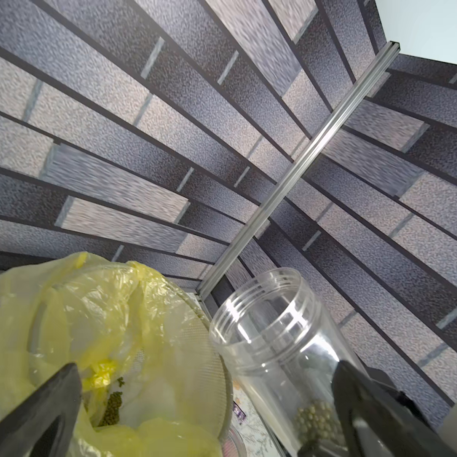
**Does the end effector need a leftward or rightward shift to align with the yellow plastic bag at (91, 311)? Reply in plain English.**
In this image, the yellow plastic bag at (91, 311) sits on the gripper's left.

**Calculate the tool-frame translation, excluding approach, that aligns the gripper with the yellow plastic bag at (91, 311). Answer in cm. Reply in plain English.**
To center the yellow plastic bag at (91, 311) on the tool axis, the gripper moves 12.8 centimetres to the left and 12.6 centimetres down.

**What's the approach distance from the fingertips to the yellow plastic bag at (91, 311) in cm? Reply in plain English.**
The approach depth from the fingertips to the yellow plastic bag at (91, 311) is about 15.9 centimetres.

